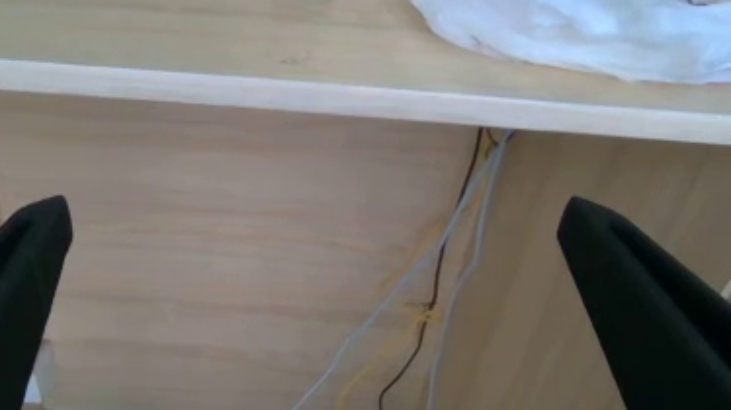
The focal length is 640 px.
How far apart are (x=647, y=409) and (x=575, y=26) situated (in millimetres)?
318

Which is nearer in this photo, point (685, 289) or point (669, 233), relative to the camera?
point (685, 289)

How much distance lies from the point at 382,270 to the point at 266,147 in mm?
299

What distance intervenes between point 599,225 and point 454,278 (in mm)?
965

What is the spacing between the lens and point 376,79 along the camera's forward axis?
1.269 feet

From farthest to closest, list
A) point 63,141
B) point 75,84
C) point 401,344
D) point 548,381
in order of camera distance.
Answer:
point 401,344, point 63,141, point 548,381, point 75,84

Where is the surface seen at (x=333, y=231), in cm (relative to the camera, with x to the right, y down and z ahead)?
(-5.8, 4.5, 103.9)

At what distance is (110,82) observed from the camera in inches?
13.86

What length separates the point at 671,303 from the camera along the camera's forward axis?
11.0 cm

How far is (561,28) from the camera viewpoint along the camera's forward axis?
1.284ft

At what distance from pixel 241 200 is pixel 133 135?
19.2 centimetres

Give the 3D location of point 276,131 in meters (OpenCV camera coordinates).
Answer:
(-0.135, -0.105, 0.934)

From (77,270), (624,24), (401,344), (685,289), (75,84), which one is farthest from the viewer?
(401,344)

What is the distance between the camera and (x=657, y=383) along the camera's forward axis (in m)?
0.106

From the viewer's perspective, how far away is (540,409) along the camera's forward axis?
2.615 feet

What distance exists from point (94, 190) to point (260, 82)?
2.291 ft

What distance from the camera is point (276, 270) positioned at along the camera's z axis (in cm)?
107.8

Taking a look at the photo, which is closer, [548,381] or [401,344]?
[548,381]

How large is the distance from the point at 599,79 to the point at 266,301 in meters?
0.795

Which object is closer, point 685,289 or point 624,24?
point 685,289

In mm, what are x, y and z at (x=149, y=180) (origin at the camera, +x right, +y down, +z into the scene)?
(-337, -37, 957)

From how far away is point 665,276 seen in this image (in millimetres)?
117

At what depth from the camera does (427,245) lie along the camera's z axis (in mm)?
1065
